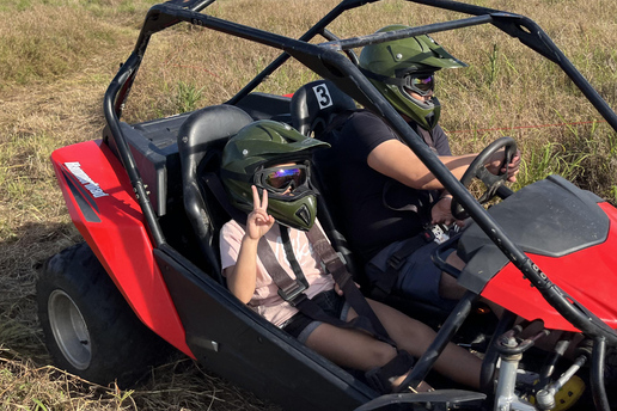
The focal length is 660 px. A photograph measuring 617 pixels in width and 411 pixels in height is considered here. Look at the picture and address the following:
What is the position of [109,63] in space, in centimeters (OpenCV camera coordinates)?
(-281, -201, 959)

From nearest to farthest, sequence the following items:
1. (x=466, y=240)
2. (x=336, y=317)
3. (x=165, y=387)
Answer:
(x=466, y=240)
(x=336, y=317)
(x=165, y=387)

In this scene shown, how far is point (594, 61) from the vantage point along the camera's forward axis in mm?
5176

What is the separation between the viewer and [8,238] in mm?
4145

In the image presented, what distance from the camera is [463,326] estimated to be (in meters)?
2.36

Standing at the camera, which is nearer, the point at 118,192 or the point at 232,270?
the point at 232,270

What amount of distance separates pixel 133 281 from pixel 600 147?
2.70 m

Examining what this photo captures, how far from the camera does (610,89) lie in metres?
4.50

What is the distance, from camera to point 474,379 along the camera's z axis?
2005 mm

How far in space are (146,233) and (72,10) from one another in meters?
12.6

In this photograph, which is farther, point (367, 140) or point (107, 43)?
point (107, 43)

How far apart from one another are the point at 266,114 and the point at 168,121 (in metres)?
0.48

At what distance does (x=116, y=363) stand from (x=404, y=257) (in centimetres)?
120

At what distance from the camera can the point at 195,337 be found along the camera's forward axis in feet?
7.64

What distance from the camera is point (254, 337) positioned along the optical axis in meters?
2.09

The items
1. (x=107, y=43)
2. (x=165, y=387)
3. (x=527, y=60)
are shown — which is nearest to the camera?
(x=165, y=387)

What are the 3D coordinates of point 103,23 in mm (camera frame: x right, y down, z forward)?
(-3810, -3407, 12618)

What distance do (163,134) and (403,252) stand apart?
119 cm

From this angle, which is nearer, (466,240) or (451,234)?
(466,240)

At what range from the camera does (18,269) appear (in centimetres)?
385

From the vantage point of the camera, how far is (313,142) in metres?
2.15

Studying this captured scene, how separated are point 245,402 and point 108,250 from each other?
82 centimetres

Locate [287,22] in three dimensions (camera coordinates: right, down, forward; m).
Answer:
(-0.30, -2.71, 9.75)
